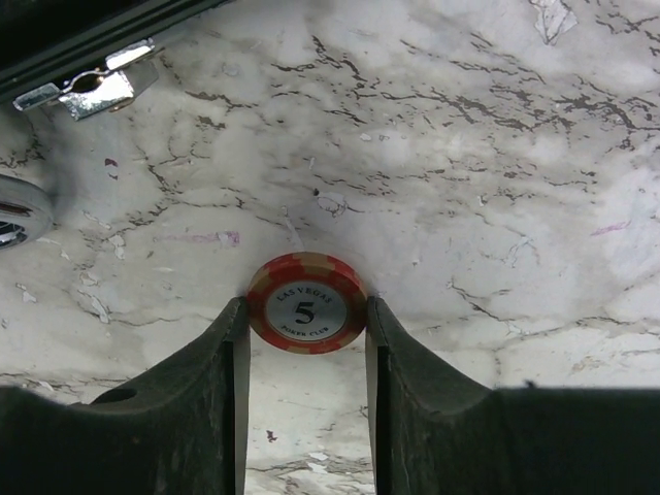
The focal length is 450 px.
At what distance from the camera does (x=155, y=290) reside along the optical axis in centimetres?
14.8

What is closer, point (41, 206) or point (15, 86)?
point (15, 86)

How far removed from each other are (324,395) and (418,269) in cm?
7.1

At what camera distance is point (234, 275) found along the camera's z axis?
0.144 meters

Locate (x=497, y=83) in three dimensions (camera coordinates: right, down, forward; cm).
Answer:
(4.0, -4.0, 10.8)

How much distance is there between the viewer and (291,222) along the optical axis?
0.132m

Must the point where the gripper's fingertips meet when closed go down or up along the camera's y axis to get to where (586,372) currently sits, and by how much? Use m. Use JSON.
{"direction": "down", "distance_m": 0.028}

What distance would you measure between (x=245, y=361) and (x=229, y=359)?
0.96 inches

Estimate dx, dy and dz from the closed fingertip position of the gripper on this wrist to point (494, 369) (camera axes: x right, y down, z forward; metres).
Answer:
(0.068, 0.027, 0.020)

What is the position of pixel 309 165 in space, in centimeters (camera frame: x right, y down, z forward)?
(-0.5, -2.2, 12.1)

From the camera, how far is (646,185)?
12.3cm

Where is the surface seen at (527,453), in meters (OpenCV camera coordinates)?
(0.017, 0.017, 0.038)

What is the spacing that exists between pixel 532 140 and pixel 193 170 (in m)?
0.091

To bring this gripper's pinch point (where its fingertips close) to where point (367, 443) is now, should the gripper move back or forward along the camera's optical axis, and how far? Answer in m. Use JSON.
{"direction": "forward", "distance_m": 0.051}

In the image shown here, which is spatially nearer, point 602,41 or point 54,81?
point 54,81

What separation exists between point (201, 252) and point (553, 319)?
12.0cm

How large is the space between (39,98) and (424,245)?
0.334 feet

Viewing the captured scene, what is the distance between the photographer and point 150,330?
15.9 centimetres

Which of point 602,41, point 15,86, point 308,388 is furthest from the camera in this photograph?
point 308,388

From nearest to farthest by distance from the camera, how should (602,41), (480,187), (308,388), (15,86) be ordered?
(15,86) < (602,41) < (480,187) < (308,388)

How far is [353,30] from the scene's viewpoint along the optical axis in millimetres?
102

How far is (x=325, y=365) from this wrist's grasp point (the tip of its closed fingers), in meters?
0.032

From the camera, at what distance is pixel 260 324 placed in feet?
0.480

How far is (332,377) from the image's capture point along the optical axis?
17.3 cm

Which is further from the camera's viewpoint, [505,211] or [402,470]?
[505,211]

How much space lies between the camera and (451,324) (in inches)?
6.11
